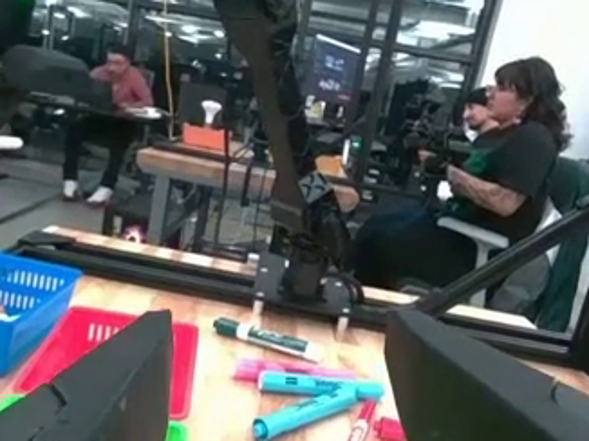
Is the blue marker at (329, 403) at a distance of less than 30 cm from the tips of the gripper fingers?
no
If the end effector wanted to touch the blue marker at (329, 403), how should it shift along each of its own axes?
right by 7.4 cm, down by 25.3 cm, forward by 33.1 cm
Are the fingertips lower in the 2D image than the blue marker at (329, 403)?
no
